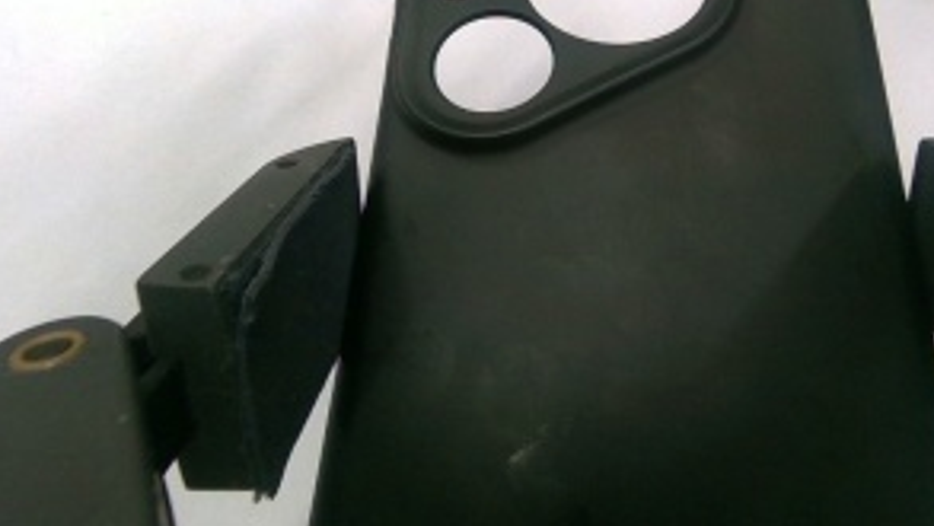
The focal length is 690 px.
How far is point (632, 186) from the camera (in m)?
0.096
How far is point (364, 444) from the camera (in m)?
0.085
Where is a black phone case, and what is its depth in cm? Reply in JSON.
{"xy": [642, 377], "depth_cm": 8.6}
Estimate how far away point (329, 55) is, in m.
0.188
